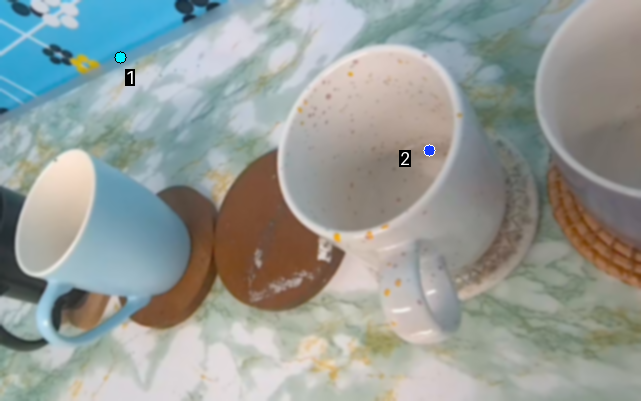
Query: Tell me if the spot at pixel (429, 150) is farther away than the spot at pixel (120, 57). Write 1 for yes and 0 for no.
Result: 0
